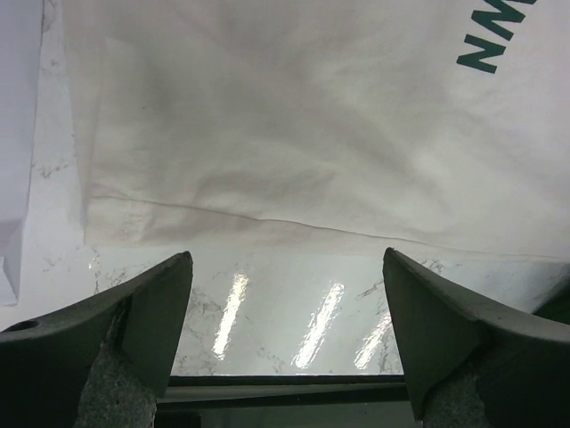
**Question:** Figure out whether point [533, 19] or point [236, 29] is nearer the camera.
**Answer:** point [236, 29]

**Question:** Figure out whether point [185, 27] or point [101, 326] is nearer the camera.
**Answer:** point [101, 326]

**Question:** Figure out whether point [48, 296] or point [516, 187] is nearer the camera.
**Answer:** point [48, 296]

